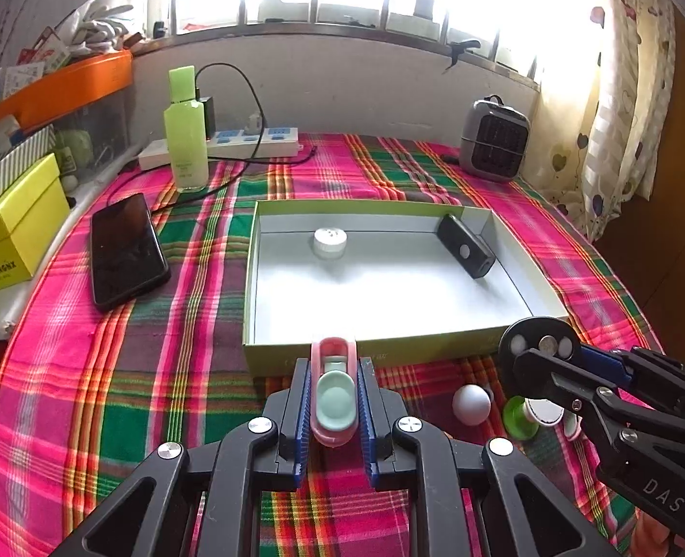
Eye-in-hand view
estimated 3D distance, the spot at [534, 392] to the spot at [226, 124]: 636 millimeters
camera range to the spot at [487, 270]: 252 millimeters
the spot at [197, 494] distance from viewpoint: 59 millimeters
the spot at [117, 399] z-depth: 140 millimeters
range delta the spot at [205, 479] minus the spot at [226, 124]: -457 millimeters
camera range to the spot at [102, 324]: 176 millimeters
